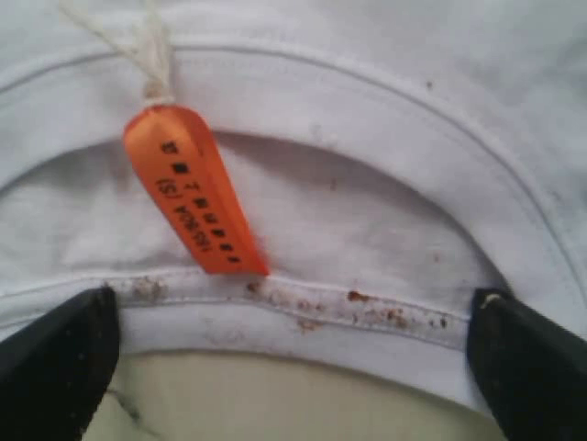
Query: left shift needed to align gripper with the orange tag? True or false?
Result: true
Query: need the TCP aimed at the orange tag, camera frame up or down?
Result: up
